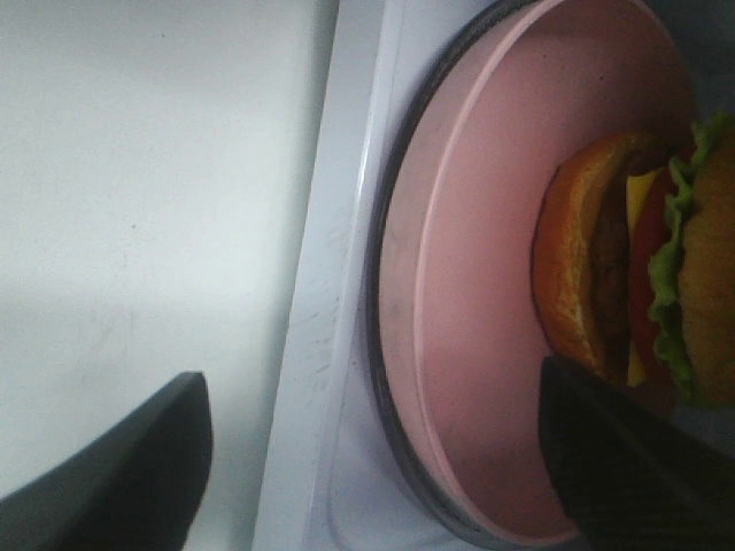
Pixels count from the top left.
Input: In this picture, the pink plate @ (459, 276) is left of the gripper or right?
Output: Right.
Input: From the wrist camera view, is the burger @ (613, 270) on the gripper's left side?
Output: No.
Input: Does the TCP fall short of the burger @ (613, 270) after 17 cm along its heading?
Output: No.
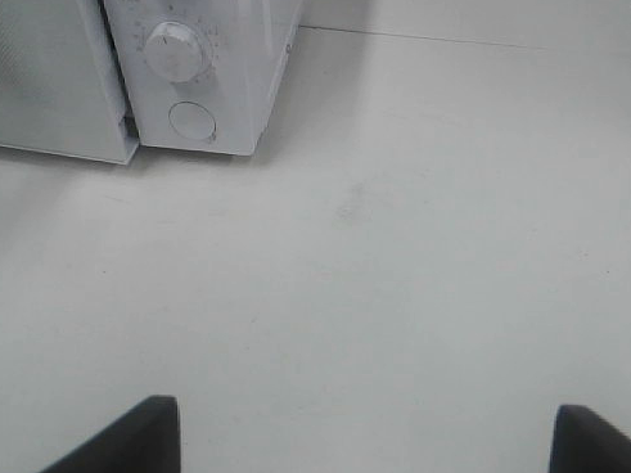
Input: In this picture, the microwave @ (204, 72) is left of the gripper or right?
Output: Left.
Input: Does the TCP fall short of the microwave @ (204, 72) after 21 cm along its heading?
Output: Yes.
